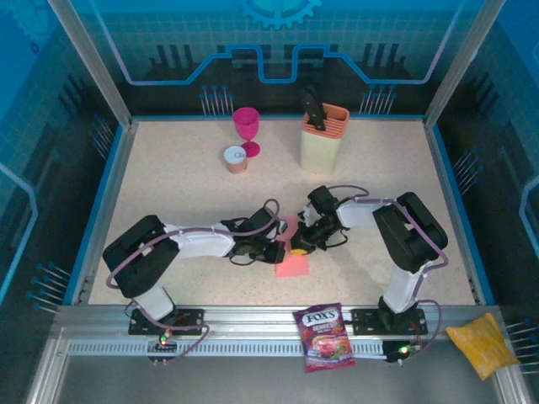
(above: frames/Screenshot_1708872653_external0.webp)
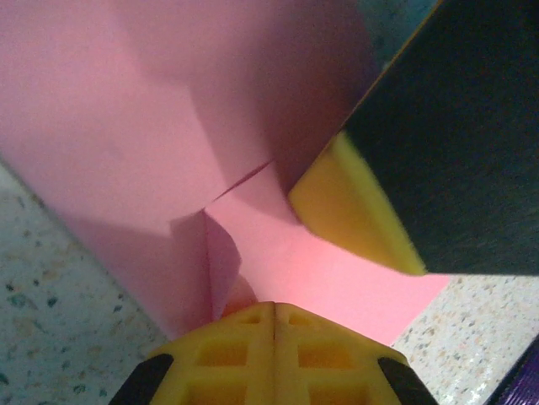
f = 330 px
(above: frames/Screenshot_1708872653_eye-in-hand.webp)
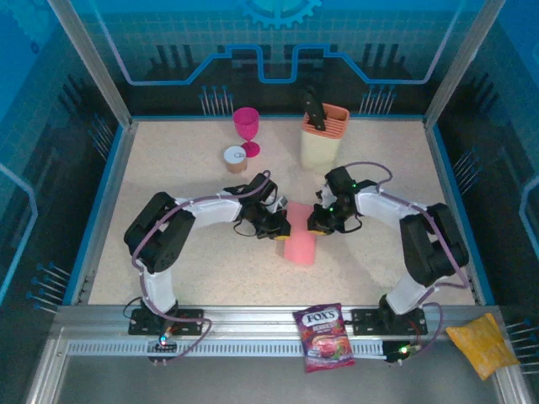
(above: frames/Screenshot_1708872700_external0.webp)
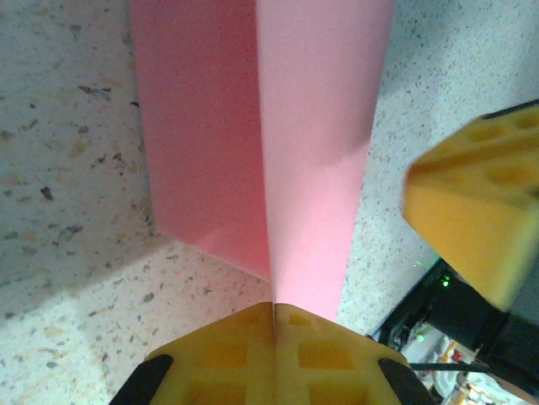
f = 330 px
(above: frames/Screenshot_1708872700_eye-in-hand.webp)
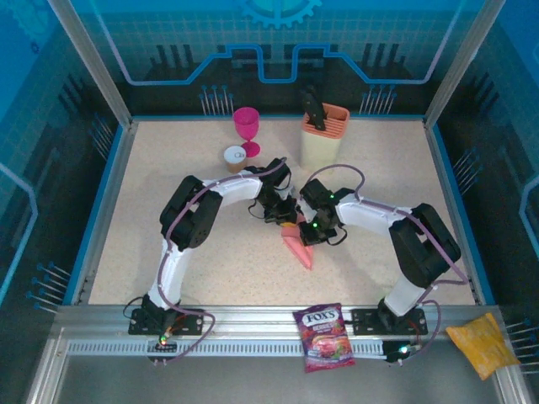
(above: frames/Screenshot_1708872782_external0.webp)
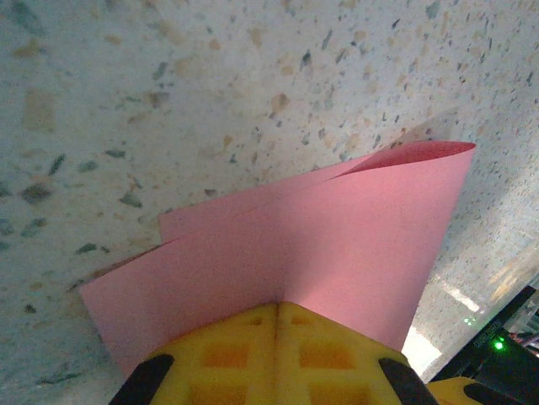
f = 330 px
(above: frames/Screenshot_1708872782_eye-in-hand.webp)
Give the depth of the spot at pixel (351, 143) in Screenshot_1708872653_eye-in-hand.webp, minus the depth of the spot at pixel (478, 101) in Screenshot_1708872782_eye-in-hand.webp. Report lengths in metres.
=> -0.040
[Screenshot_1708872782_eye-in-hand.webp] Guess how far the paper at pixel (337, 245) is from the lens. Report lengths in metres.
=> 0.091
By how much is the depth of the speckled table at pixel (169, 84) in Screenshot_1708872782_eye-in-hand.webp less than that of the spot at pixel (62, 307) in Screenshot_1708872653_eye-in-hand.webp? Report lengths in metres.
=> 0.029
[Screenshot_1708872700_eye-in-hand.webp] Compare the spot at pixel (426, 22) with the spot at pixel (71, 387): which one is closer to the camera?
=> spot at pixel (71, 387)
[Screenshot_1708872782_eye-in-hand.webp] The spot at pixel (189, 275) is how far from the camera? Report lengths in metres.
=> 0.066
